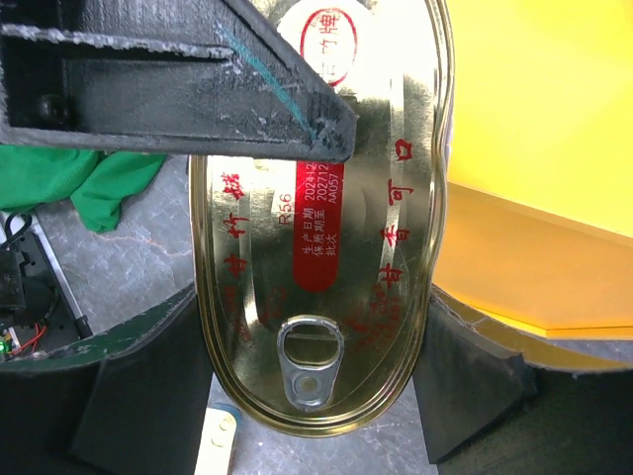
camera to the surface at 467,202 distance pls
(A) 492 mm (B) 228 mm (C) 105 mm
Answer: B
depth check: the surface at 271,130 beyond the surface at 219,449?
(A) No (B) Yes
Answer: A
how much deeper in the frame is the surface at 93,244 than the surface at 600,260
(A) 527 mm (B) 939 mm (C) 296 mm (D) 166 mm
Answer: C
The surface at 443,407: more than 60 mm from the lens or not?
(A) Yes (B) No
Answer: A
how far between the surface at 467,202 and the surface at 386,37
(A) 435 mm (B) 259 mm (C) 154 mm
Answer: C
Estimate the true distance between the surface at 93,244 and the surface at 219,449.
(A) 206 mm (B) 521 mm (C) 328 mm
Answer: C
